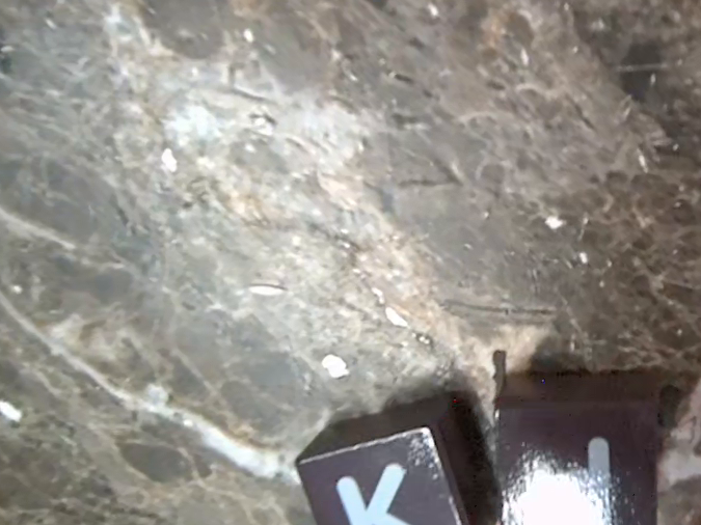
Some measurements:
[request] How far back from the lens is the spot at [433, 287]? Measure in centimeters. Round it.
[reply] 14 centimeters
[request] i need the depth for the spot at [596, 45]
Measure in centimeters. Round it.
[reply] 12 centimeters
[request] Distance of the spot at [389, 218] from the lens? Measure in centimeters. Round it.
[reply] 14 centimeters
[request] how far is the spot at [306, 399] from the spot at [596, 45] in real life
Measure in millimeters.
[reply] 90 millimeters
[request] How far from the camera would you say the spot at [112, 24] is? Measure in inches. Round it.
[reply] 6 inches
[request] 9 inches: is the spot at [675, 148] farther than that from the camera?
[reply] no
